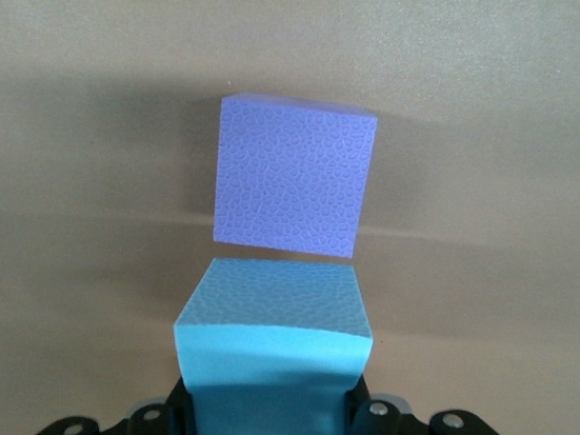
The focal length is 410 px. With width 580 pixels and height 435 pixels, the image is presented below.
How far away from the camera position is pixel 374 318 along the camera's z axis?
0.25 meters

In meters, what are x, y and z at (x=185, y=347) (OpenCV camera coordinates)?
(-0.031, 0.039, 0.122)

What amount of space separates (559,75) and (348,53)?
0.11 metres

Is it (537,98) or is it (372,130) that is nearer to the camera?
(372,130)

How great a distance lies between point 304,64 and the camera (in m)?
0.20

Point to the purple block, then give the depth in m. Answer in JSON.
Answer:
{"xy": [292, 173], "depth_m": 0.161}

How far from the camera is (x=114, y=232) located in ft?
0.79

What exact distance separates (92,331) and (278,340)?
0.644ft

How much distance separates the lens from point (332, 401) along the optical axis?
0.13 metres

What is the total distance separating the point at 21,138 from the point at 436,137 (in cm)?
22.3

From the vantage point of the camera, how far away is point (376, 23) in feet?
0.64

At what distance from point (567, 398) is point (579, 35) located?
0.23 meters

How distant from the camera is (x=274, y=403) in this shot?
128 millimetres

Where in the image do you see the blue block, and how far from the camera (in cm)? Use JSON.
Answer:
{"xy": [275, 357], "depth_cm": 12.3}

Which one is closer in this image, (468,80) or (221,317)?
(221,317)

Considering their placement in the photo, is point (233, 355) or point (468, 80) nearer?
point (233, 355)

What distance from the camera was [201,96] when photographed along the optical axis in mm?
212

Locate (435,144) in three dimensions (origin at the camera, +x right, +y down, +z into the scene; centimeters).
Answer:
(7.7, -3.8, 21.5)

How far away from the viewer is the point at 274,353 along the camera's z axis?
0.12 meters
